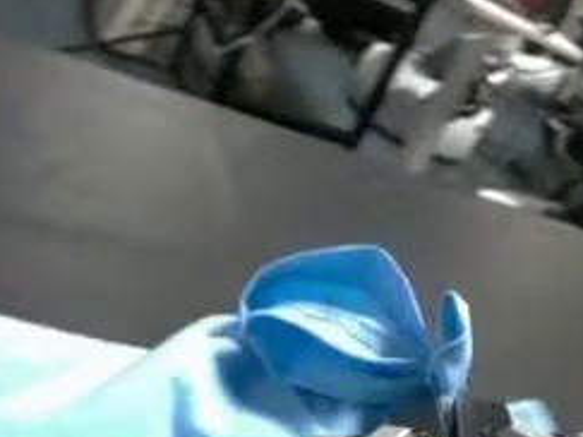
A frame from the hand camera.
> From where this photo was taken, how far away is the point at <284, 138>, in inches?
23.2 in.
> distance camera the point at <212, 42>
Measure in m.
2.422 m.
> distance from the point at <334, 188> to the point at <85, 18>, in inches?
95.8 in.
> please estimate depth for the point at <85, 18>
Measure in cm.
279.2 cm.
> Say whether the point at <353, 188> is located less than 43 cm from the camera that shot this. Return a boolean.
False
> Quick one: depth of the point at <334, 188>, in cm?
55.8 cm.
